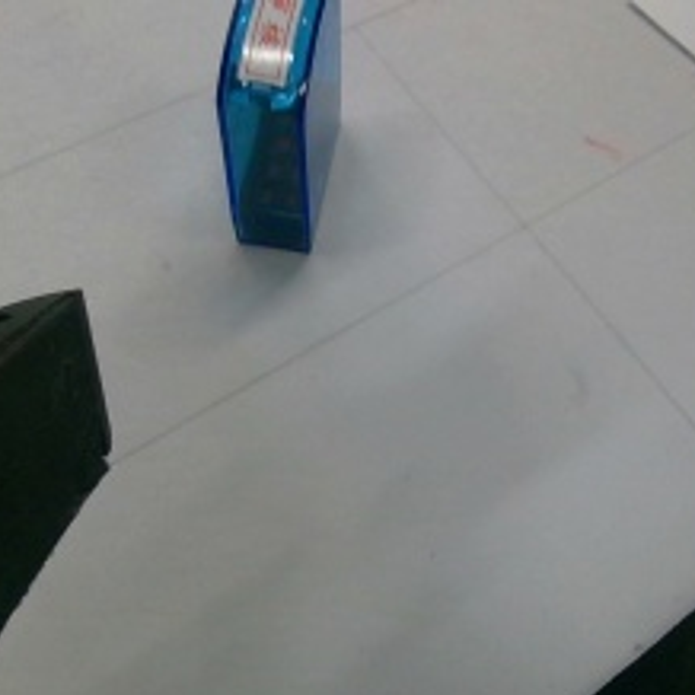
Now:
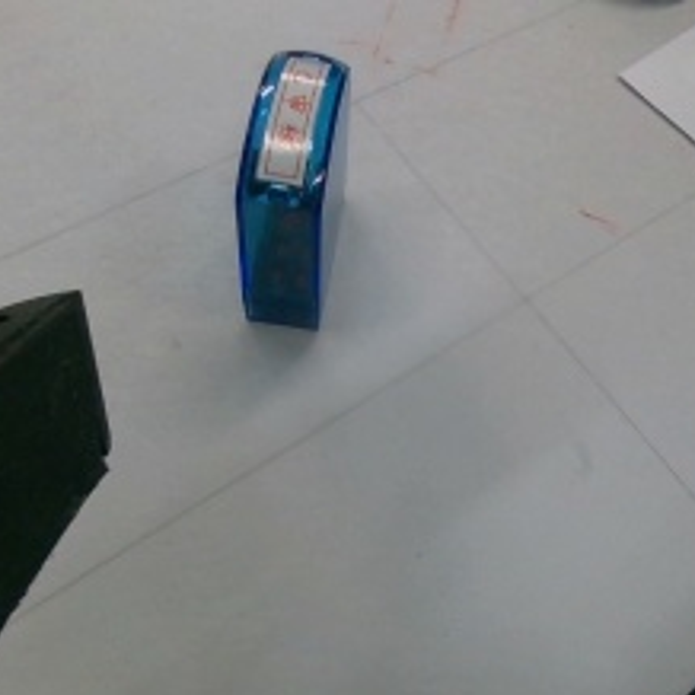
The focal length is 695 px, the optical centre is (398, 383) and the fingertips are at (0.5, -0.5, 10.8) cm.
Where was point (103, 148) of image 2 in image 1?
[96, 71]
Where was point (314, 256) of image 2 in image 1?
[301, 174]
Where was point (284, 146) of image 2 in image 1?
[267, 48]
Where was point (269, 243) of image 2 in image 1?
[259, 162]
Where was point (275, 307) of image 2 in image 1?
[266, 229]
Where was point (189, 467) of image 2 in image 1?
[177, 386]
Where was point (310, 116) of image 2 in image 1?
[294, 14]
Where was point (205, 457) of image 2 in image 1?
[193, 377]
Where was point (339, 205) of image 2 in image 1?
[333, 128]
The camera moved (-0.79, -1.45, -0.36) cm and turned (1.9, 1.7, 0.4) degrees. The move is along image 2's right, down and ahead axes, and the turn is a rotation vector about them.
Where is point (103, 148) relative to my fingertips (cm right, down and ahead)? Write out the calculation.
In image 1: (96, 71)
Lens distortion: small
Without the rotation = (96, 71) rotated by (-1.9, -1.7, -0.4) degrees = (74, 97)
Parallax in y = 97 - 148 = -51 px
Pixels from centre = 97 - 383 = -286 px
Depth = (focal length * move down - pixels from centre * move ahead) / parallax = (695 * (-1.45) - (-286) * (-0.36)) / (-51) = (-1007.75 - 102.96) / (-51) = -1110.71 / (-51) = 21.8 cm
Right of the camera = (x - centre x) * depth / focal length = (103 - 398) * 21.8 / 695 = -9.3 cm
Down from the camera = (y - centre y) * depth / focal length = (148 - 383) * 21.8 / 695 = -7.4 cm
From the fingertips = (right, down, depth) - fingertips = (-9.3, -7.4, 21.8) - (0.5, -0.5, 10.8) = (-9.8, -6.9, 11.0) cm
Between the fingers? no
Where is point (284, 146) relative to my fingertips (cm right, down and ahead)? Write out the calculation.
In image 1: (267, 48)
Lens distortion: small
Without the rotation = (267, 48) rotated by (-1.9, -1.7, -0.4) degrees = (245, 75)
Parallax in y = 75 - 146 = -71 px
Pixels from centre = 75 - 383 = -308 px
Depth = (focal length * move down - pixels from centre * move ahead) / parallax = (695 * (-1.45) - (-308) * (-0.36)) / (-71) = (-1007.75 - 110.88) / (-71) = -1118.63 / (-71) = 15.8 cm
Right of the camera = (x - centre x) * depth / focal length = (284 - 398) * 15.8 / 695 = -2.6 cm
Down from the camera = (y - centre y) * depth / focal length = (146 - 383) * 15.8 / 695 = -5.4 cm
From the fingertips = (right, down, depth) - fingertips = (-2.6, -5.4, 15.8) - (0.5, -0.5, 10.8) = (-3.1, -4.9, 5.0) cm
Between the fingers? no
